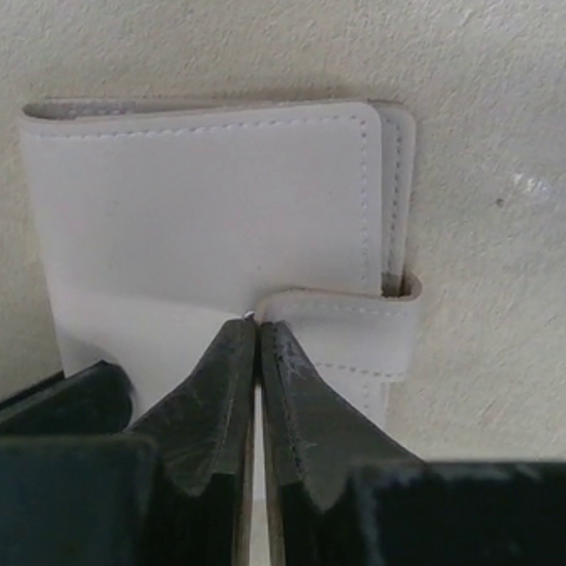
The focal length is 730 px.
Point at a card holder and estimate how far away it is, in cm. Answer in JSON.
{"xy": [218, 210], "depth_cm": 15.9}
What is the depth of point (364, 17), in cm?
14.3
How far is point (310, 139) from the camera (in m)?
0.149
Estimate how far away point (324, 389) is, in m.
0.102
